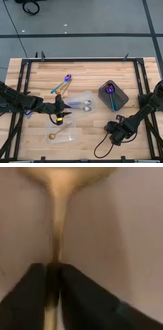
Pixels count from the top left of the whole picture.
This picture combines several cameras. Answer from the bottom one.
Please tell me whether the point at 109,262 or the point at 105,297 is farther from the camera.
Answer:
Farther: the point at 109,262
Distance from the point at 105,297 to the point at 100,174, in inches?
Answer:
That's roughly 1.5 inches.
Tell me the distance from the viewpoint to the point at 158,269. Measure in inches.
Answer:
Its depth is about 4.4 inches.
